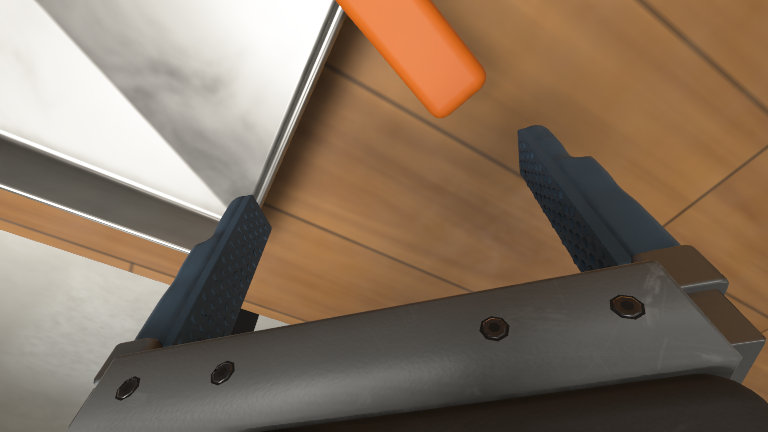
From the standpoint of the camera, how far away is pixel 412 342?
0.063 m

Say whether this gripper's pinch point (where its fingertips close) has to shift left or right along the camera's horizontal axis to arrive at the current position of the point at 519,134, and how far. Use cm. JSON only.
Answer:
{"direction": "right", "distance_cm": 5.1}

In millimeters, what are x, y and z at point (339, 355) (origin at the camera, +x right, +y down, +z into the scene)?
(-8, 25, 65)

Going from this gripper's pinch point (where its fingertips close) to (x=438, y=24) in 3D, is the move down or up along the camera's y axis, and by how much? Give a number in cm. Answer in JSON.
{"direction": "up", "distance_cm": 6.5}

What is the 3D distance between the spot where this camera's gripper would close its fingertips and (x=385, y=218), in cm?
14.6

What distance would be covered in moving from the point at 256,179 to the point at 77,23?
0.131 metres

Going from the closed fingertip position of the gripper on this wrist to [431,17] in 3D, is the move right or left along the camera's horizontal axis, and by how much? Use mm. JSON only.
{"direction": "right", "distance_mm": 20}

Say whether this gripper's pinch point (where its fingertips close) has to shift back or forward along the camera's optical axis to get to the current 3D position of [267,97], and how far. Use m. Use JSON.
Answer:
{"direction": "forward", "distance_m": 0.080}

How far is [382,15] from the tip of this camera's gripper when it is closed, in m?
0.070

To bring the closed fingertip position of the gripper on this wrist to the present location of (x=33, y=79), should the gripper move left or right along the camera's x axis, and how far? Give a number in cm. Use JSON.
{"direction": "left", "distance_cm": 21.8}

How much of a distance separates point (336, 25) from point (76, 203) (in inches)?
8.27

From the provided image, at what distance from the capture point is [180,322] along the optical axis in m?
0.103

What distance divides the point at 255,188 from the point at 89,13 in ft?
0.444

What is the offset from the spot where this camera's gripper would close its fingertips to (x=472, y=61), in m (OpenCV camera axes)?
(0.038, -0.051, 0.000)

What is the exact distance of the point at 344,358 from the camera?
0.064 metres

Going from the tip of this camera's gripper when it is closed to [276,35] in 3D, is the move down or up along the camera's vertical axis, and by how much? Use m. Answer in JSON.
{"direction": "up", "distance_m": 0.091}

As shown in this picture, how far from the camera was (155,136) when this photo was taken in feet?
0.819

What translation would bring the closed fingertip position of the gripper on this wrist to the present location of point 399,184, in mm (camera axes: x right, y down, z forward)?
(12, -10, 125)

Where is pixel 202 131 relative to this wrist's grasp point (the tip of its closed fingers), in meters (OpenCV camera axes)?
(-0.123, -0.044, 0.094)

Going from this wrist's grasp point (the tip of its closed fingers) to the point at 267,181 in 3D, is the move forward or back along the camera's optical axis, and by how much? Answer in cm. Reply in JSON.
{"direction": "forward", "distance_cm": 7.1}
